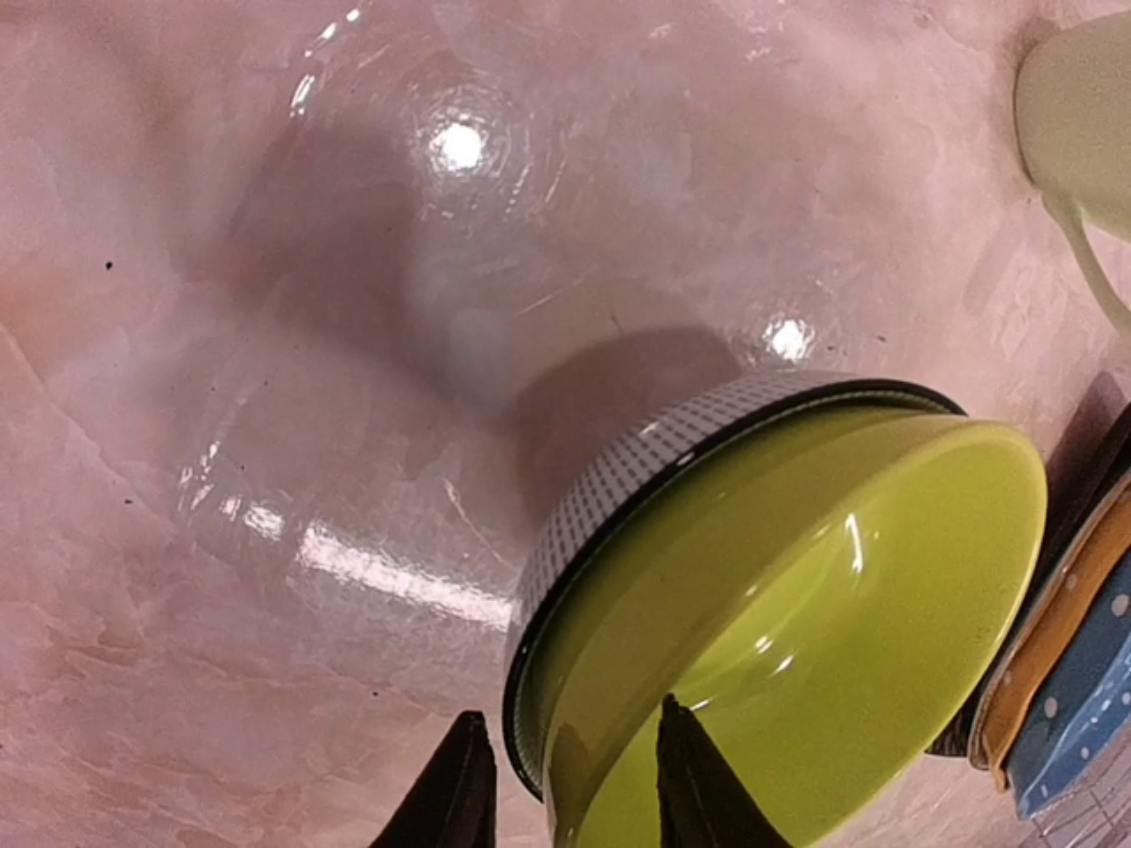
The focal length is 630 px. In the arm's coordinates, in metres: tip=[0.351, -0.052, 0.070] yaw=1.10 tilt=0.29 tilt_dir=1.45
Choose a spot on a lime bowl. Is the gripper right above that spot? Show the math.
Lime bowl: pixel (796, 603)
Spot straight below the gripper: (502, 546)
Error right in the picture: about 0.064 m
Error up in the picture: about -0.010 m
Picture right, in the arm's axes = (cos(yaw), sin(yaw)) = (cos(1.10), sin(1.10)) = (0.454, 0.891)
Picture up, in the arm's axes = (-sin(yaw), cos(yaw)) = (-0.891, 0.454)
Move = error right * picture right + error up * picture up = 0.064 * (0.454, 0.891) + (-0.010) * (-0.891, 0.454) = (0.038, 0.052) m
Goal = tip + move = (0.351, -0.052) + (0.038, 0.052) = (0.389, 0.000) m
Distance to move = sqrt(0.038^2 + 0.052^2) = 0.064 m
Lined up (within 0.02 m)? 0.064 >= 0.02, so no
